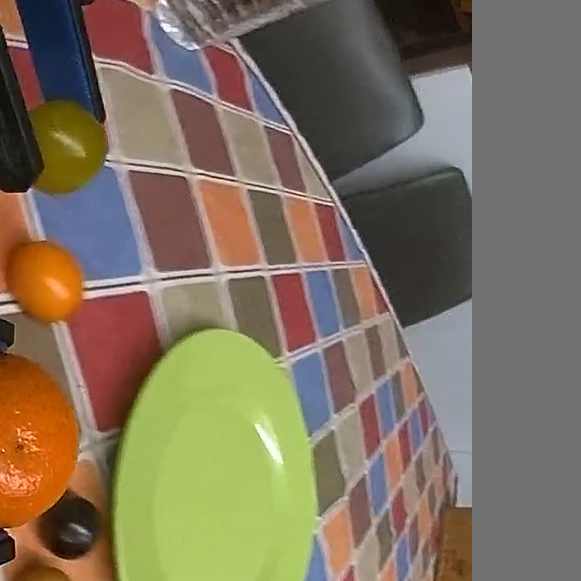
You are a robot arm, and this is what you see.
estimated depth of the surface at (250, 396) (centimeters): 36.4
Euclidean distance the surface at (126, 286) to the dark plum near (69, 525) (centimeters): 13.7
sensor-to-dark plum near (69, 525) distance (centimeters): 20.5
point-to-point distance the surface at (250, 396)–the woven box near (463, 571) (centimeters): 77.2
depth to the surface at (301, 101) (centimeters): 91.4
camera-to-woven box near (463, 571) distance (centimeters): 85.0
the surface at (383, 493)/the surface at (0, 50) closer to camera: surface at (0, 50)
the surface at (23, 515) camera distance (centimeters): 10.0
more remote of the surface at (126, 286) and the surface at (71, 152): surface at (126, 286)
